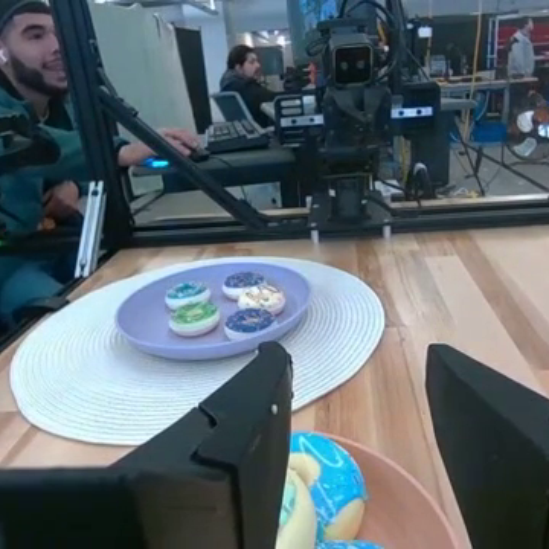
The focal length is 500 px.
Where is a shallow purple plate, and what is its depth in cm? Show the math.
Position in the image: (139, 319)
Endpoints: (118, 326), (308, 297)
Apparent size = sqrt((308 - 118)**2 + (326 - 297)**2) = 192 px
Real size ~ 18.4 cm
Distance = focal length * real size / apparent size = 500 * 18.4 / 192 = 47.9 cm
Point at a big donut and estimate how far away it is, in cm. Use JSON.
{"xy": [322, 464], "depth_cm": 27.0}
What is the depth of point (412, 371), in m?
0.408
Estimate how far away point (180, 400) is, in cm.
39.0
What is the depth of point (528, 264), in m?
0.599
